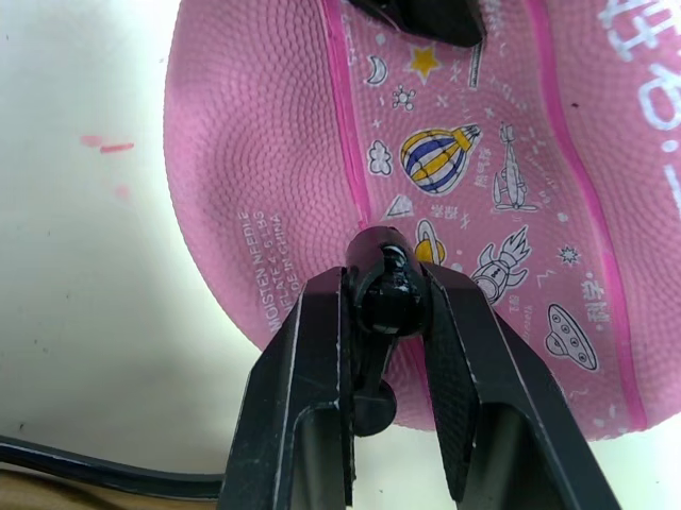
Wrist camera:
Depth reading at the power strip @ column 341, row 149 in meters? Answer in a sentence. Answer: This photo doesn't show any power strip.
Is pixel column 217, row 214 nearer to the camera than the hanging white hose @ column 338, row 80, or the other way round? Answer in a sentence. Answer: I can't tell, because I don't see any hanging white hose.
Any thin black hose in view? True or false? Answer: true
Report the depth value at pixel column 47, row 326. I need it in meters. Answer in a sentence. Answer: The camera is 0.164 meters from pixel column 47, row 326.
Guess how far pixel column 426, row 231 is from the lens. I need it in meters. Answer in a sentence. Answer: It's 0.113 meters away.
